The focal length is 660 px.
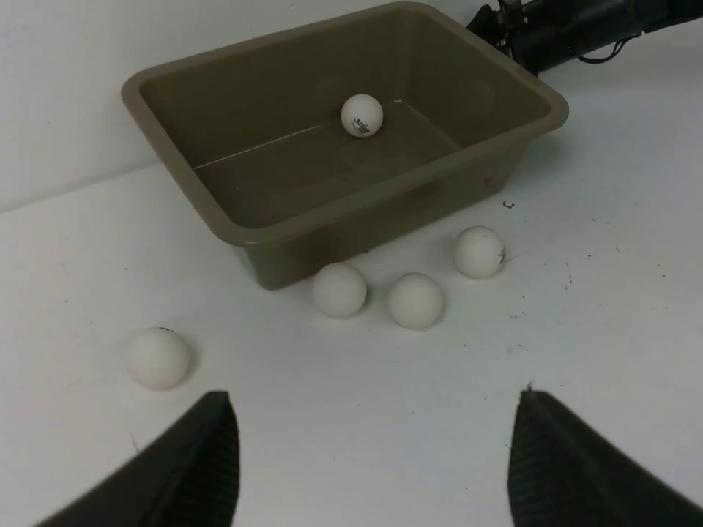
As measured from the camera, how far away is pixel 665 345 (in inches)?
19.60

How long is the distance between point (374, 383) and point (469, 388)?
66mm

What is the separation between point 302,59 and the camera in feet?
1.95

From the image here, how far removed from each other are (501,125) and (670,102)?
0.908ft

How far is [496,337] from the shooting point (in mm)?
496

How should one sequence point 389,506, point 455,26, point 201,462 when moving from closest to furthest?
point 201,462 < point 389,506 < point 455,26

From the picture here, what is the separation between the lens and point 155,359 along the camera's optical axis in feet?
1.40

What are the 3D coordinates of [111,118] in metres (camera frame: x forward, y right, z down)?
(0.555, -0.199, -0.120)

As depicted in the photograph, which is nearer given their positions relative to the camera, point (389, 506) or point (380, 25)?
point (389, 506)

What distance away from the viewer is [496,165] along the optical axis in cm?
52.8

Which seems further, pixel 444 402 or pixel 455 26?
pixel 455 26

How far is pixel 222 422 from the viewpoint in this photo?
0.10m

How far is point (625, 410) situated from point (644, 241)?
0.19 metres

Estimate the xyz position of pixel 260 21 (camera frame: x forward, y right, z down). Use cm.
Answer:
(57.7, -7.9, -20.9)

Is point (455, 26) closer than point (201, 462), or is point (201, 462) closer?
point (201, 462)

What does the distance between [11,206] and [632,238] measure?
530 mm

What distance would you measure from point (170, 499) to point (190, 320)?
1.376 feet

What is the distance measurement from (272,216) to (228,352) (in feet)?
0.45

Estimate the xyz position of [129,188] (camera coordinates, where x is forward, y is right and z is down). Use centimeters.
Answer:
(59.3, -19.7, -6.7)

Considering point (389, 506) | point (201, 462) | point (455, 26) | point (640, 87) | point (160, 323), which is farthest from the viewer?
point (640, 87)

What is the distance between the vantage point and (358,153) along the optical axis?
2.058 ft

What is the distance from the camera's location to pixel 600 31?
1.871 feet

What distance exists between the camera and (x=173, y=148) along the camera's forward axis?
473 millimetres
